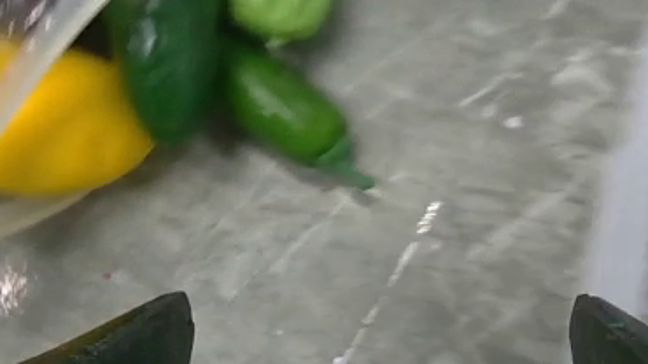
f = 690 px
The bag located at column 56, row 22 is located 6.1 in from the end effector's fingertips.
